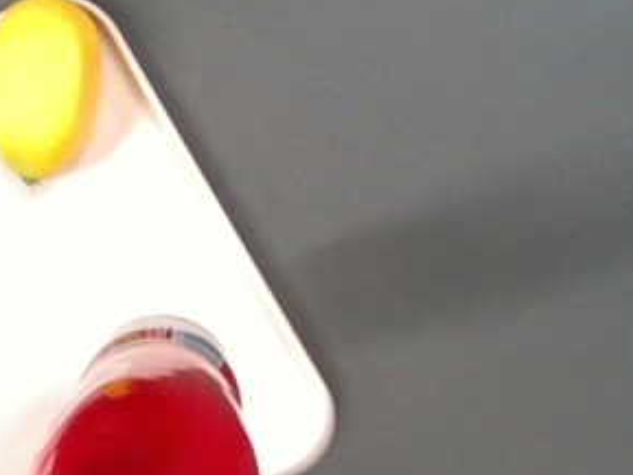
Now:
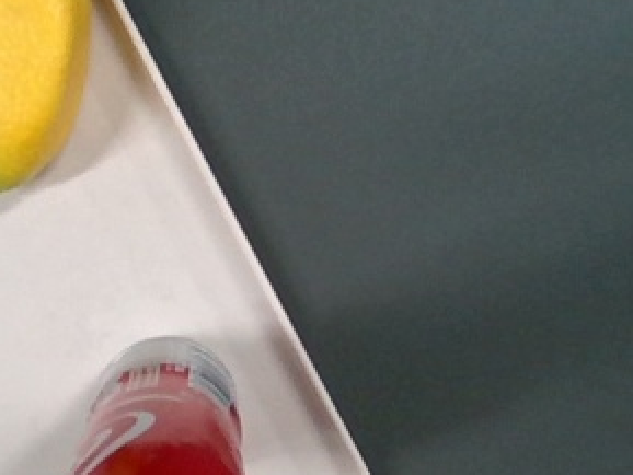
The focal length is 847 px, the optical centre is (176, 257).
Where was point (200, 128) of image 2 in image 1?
[186, 127]
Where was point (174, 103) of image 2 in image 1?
[164, 114]
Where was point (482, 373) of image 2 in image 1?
[406, 302]
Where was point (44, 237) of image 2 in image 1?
[77, 210]
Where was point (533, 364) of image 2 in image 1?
[445, 295]
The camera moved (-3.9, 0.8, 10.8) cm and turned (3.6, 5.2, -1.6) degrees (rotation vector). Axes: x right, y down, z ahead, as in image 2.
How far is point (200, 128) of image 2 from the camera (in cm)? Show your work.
In image 1: (186, 127)
Lens distortion: small
Corrected for the turn = (186, 127) rotated by (-3.6, -5.2, 1.6) degrees = (112, 180)
Parallax in x = 112 - 200 = -88 px
Pixels from centre = 112 - 176 = -64 px
Depth = (focal length * move right - pixels from centre * move ahead) / parallax = (847 * (-3.9) - (-64) * 10.8) / (-88) = (-3303.3 - (-691.2)) / (-88) = -2612.1 / (-88) = 29.7 cm
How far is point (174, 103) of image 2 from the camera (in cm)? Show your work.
In image 1: (164, 114)
Lens distortion: small
Corrected for the turn = (164, 114) rotated by (-3.6, -5.2, 1.6) degrees = (90, 166)
Parallax in x = 90 - 174 = -84 px
Pixels from centre = 90 - 176 = -86 px
Depth = (focal length * move right - pixels from centre * move ahead) / parallax = (847 * (-3.9) - (-86) * 10.8) / (-84) = (-3303.3 - (-928.8)) / (-84) = -2374.5 / (-84) = 28.3 cm
